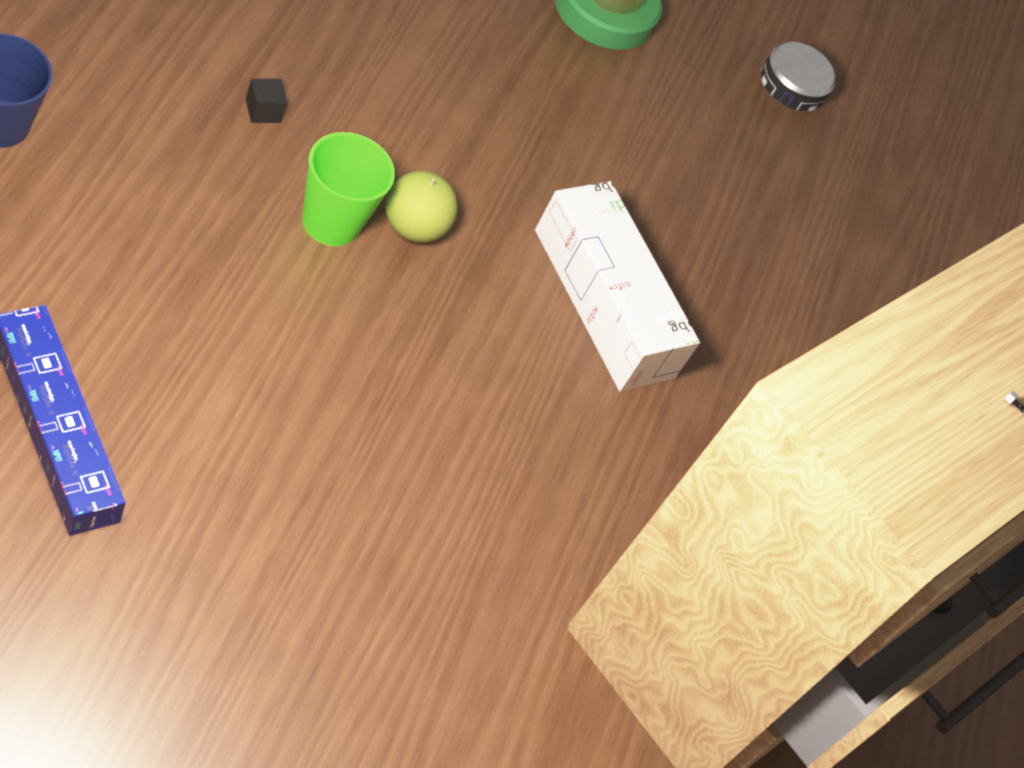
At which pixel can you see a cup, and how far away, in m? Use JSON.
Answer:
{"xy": [348, 177], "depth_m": 1.787}

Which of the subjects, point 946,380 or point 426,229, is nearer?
point 946,380

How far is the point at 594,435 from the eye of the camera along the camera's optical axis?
175.7 cm

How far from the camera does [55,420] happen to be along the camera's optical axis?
5.038 feet

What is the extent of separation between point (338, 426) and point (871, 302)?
653 mm

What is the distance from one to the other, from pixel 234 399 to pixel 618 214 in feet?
1.482

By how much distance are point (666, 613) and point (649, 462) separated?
0.284 meters

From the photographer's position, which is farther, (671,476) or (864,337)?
(671,476)

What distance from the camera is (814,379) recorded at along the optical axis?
4.334ft

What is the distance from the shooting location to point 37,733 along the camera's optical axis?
4.666ft

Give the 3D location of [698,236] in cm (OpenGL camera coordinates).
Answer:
(20.4, 16.1, -194.8)

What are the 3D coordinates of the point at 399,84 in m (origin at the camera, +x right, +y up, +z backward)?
(-0.122, 0.325, -1.930)

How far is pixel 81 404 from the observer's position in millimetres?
1552

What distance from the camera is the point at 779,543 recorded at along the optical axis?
4.437ft

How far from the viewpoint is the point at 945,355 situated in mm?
1377

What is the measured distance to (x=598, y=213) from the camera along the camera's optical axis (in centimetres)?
182.5

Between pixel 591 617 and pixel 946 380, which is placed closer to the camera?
pixel 946 380

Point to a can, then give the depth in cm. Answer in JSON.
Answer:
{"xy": [798, 76], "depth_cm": 209.0}

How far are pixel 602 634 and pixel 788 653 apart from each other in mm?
234
